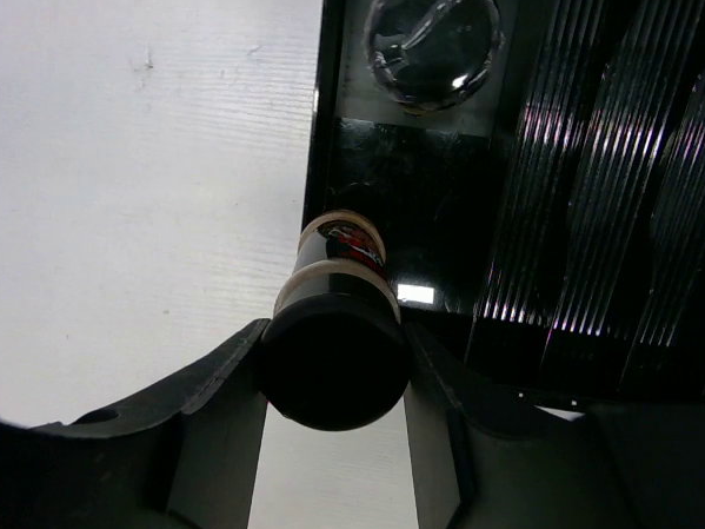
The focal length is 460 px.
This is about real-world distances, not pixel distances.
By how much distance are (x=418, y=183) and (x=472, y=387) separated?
0.171 metres

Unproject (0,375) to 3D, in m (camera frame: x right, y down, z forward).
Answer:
(-0.250, 0.079, 0.322)

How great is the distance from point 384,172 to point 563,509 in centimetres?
21.6

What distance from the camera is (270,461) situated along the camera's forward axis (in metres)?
0.317

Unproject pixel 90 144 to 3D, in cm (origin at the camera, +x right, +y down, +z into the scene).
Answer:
(-15.2, -7.0, 26.8)

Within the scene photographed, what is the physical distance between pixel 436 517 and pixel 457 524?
0.064 feet

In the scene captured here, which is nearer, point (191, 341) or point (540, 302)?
point (540, 302)

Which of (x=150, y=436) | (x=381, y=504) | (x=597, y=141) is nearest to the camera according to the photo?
(x=150, y=436)

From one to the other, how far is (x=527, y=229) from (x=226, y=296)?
0.180 meters

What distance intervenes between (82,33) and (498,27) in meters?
0.228

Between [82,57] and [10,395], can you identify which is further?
[10,395]

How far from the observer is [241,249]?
276mm

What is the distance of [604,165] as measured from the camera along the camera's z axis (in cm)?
23.2

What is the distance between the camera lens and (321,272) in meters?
0.141

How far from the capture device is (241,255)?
27.7 cm

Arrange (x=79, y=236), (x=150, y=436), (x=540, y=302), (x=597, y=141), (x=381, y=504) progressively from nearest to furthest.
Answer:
1. (x=150, y=436)
2. (x=597, y=141)
3. (x=540, y=302)
4. (x=79, y=236)
5. (x=381, y=504)

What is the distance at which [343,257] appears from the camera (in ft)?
0.508

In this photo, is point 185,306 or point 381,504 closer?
point 185,306

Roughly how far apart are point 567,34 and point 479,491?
22.5 centimetres

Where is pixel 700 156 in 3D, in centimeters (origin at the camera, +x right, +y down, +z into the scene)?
(17.3, -5.4, 22.6)

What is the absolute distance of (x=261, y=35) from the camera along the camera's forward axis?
0.792 feet

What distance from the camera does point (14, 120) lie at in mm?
269

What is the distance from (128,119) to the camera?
0.857 ft
